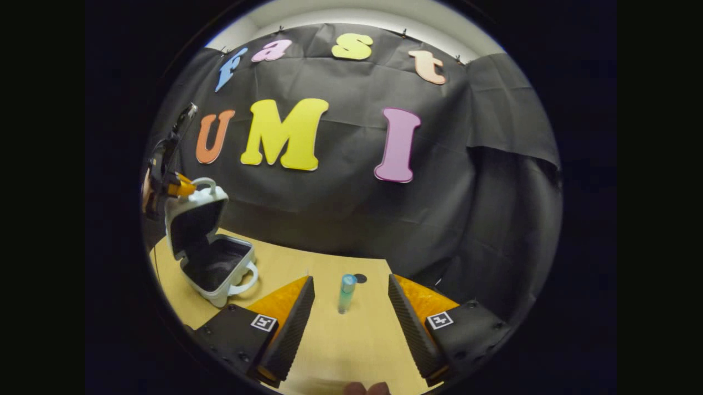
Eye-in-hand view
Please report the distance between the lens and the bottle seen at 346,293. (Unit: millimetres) Maybe 352 millimetres.
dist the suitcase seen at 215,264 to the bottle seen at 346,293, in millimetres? Roughly 441 millimetres.
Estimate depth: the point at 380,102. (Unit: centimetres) It's roughly 60.9 centimetres from the lens.
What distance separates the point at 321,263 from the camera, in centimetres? About 62.4 centimetres from the camera.
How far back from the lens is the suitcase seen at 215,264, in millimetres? I'd estimate 409 millimetres.
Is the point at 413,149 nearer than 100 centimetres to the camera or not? yes
